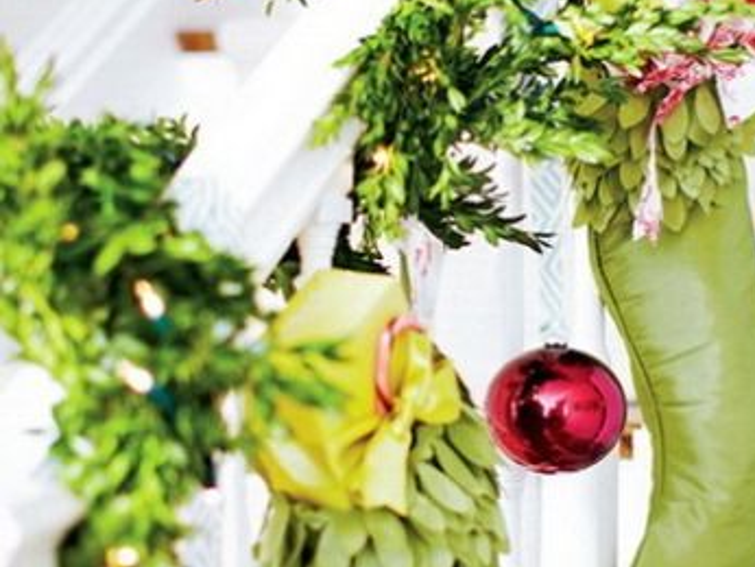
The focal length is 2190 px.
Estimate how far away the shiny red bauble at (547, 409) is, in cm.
154.9
